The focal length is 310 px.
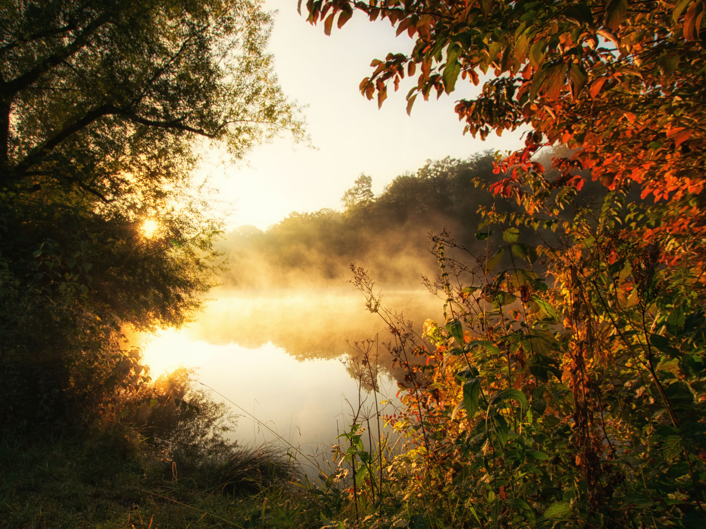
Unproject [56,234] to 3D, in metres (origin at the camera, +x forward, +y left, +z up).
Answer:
(3.73, 3.32, 0.33)

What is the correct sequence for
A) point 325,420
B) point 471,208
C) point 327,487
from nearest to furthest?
1. point 327,487
2. point 325,420
3. point 471,208

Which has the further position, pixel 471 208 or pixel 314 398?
pixel 471 208

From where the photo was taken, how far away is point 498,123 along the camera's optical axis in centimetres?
171

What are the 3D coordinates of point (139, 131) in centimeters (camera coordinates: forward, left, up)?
(506, 327, 206)

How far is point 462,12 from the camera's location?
96 cm

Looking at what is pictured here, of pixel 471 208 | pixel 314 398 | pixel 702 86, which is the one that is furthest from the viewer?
pixel 471 208

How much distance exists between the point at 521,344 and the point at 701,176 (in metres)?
1.09

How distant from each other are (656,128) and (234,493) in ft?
11.3

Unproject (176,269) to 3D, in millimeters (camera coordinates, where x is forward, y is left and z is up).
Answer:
(5493, 2959, -79)

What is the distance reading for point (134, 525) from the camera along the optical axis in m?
1.74

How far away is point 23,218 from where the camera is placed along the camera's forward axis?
3631mm

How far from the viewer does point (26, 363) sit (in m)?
3.11

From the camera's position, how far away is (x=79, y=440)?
3.05 metres

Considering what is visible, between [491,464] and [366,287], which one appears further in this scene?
[366,287]

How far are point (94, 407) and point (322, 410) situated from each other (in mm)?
2493

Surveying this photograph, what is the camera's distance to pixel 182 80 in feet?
16.6

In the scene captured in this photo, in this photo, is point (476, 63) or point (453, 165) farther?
point (453, 165)

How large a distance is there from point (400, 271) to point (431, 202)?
716cm

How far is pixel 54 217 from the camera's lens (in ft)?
12.2

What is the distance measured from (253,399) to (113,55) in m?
5.30

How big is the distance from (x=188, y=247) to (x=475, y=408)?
5.87m

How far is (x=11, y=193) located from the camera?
3489 millimetres
